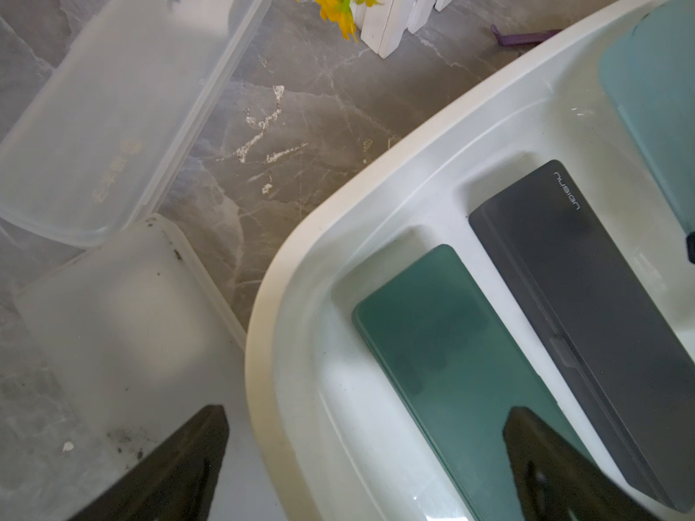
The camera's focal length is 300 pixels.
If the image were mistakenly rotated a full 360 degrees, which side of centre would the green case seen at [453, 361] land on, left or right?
right
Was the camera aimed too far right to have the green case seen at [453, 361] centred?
no
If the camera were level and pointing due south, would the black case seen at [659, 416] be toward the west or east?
west
